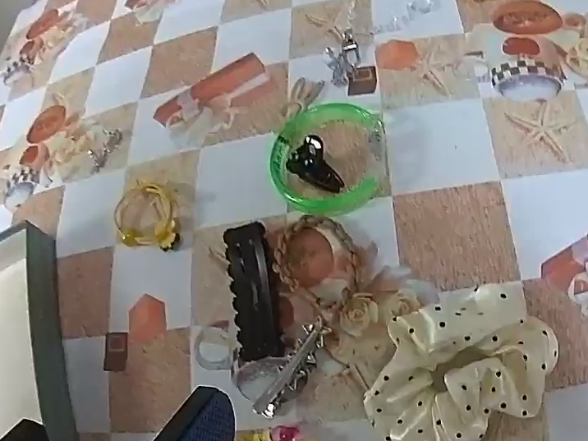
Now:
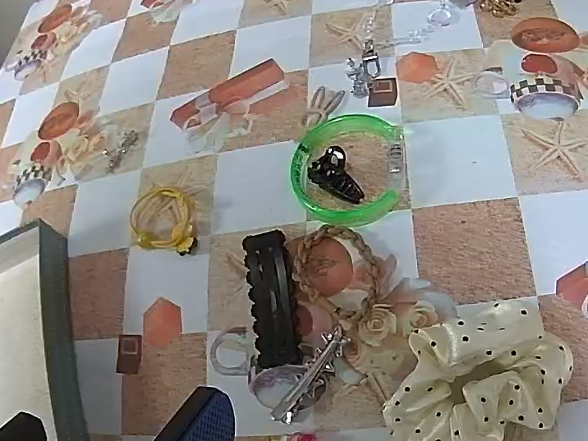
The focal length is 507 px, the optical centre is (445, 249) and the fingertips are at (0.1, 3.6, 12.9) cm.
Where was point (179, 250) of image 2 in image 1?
[162, 245]
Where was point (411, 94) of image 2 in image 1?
[391, 82]
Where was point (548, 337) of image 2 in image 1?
[532, 321]
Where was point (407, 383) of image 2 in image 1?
[386, 372]
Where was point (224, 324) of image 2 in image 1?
[207, 319]
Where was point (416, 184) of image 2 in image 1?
[396, 171]
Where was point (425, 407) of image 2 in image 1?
[406, 397]
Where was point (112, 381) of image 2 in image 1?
[100, 379]
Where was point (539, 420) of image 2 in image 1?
[523, 408]
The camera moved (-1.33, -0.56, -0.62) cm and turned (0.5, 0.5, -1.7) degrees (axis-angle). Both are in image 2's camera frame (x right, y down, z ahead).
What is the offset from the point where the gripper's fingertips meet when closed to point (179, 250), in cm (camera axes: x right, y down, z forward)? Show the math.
Same point in image 1: (162, 245)
Lens distortion: too large to triangulate
Depth by eye ≈ 29.4 cm
Right of the camera ≈ -17.1 cm
Down from the camera ≈ 0.1 cm
From the fingertips = (right, down, depth) - fingertips = (-17.1, 0.1, 29.4) - (0.1, 3.6, 12.9) = (-17.2, -3.5, 16.5) cm
Would closing now pinch that exact spot? no
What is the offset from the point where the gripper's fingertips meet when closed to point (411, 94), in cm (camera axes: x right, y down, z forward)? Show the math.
Same point in image 1: (391, 82)
Lens distortion: too large to triangulate
Depth by eye ≈ 34.3 cm
Right of the camera ≈ -2.3 cm
Down from the camera ≈ -10.8 cm
From the fingertips = (right, down, depth) - fingertips = (-2.3, -10.8, 34.3) - (0.1, 3.6, 12.9) = (-2.4, -14.4, 21.4) cm
Would closing now pinch that exact spot? no
